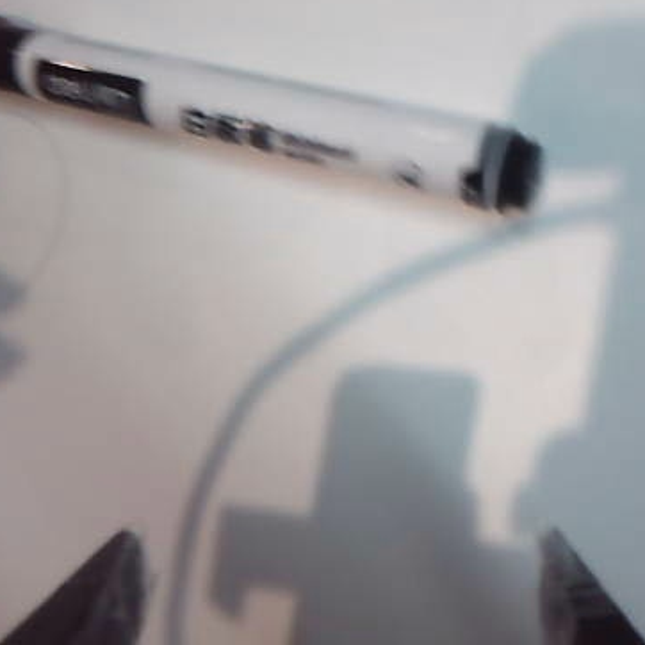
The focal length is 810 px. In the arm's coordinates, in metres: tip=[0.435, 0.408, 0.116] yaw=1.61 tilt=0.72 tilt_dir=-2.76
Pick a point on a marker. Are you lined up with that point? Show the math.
Marker: at (444, 154)
Spot straight below the gripper: (461, 451)
Error right in the picture ≈ 0.000 m
Error up in the picture ≈ 0.054 m
Picture right, in the arm's axes = (cos(yaw), sin(yaw)) = (cos(1.61), sin(1.61)) = (-0.039, 0.999)
Picture up, in the arm's axes = (-sin(yaw), cos(yaw)) = (-0.999, -0.039)
Move = error right * picture right + error up * picture up = 0.000 * (-0.039, 0.999) + 0.054 * (-0.999, -0.039) = (-0.054, -0.002) m
Goal = tip + move = (0.435, 0.408) + (-0.054, -0.002) = (0.381, 0.406) m
Distance to move = sqrt((-0.054)^2 + (-0.002)^2) = 0.054 m
Lined up (within 0.02 m)? 0.054 >= 0.02, so no
